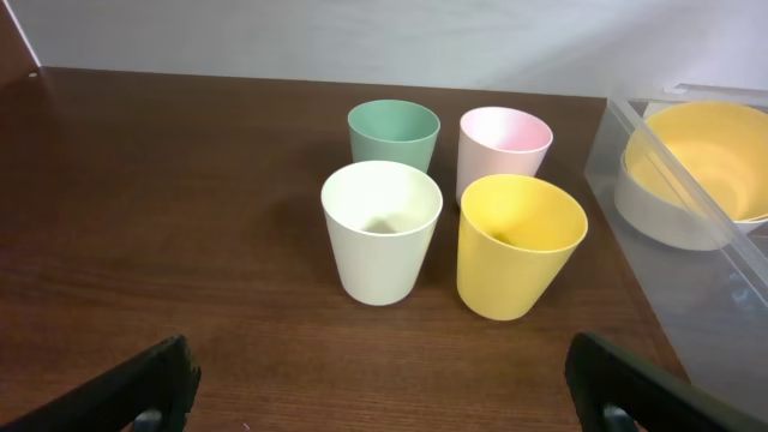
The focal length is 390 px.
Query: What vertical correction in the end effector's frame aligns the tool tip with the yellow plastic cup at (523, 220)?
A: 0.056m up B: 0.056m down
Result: B
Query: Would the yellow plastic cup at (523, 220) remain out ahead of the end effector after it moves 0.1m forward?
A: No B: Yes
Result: B
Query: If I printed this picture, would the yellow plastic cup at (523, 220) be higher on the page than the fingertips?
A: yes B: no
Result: A
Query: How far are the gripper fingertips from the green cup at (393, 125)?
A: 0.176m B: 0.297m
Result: B
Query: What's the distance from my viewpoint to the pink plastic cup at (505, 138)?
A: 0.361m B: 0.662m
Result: A
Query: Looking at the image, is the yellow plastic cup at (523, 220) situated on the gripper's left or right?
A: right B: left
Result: A
